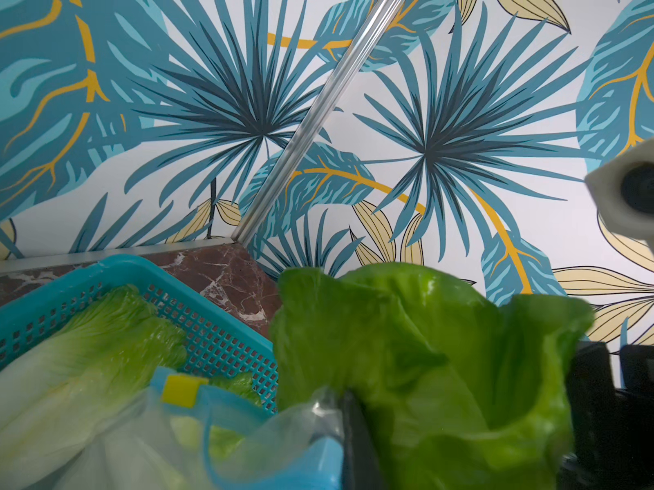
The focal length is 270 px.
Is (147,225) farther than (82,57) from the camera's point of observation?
Yes

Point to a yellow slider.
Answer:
(183,390)

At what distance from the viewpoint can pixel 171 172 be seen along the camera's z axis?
50.1 cm

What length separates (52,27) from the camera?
0.937ft

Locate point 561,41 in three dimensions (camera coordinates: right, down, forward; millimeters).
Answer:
(414, -336, 463)

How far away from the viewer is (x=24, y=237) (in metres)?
0.395

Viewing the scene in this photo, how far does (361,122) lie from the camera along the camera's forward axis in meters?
0.633

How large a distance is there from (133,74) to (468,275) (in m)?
0.634

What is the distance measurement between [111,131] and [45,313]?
0.235 meters

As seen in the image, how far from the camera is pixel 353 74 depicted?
629 mm

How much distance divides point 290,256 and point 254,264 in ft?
0.309

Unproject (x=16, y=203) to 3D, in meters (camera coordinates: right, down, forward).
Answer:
(-0.390, -0.050, 0.364)

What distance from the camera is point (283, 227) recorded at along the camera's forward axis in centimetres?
74.4

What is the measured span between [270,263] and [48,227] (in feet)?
1.448

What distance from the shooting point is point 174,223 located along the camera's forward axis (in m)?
0.585

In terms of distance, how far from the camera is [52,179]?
374mm

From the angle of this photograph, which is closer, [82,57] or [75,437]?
[75,437]

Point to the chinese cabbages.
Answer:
[414,360]

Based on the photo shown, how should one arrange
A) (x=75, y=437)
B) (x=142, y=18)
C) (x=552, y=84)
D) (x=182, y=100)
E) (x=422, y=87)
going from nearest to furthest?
(x=75, y=437), (x=142, y=18), (x=182, y=100), (x=552, y=84), (x=422, y=87)
